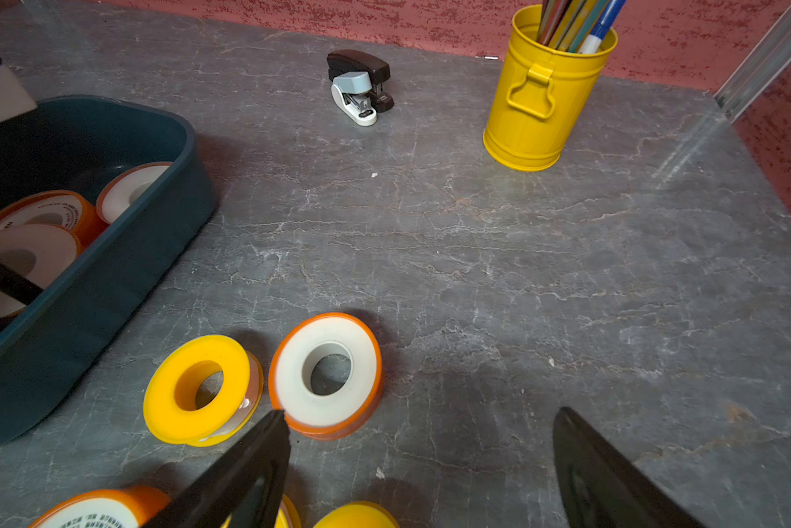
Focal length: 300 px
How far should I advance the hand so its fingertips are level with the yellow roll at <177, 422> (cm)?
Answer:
about 4.9 centimeters
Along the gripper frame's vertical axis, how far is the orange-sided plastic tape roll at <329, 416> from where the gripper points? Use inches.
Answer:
2.7 inches down
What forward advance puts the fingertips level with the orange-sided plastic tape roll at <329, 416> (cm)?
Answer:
about 5.5 centimeters
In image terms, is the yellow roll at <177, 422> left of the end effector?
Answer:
yes
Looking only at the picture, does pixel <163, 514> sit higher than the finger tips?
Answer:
no
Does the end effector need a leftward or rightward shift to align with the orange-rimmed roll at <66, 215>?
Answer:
left
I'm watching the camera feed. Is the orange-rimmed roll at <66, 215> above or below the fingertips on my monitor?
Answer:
above
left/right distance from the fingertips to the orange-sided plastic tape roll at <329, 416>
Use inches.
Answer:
2.1 inches left
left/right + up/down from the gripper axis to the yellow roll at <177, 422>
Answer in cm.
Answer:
13.8 centimeters left; 6.6 centimeters down
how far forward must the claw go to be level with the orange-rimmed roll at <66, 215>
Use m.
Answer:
about 0.161 meters
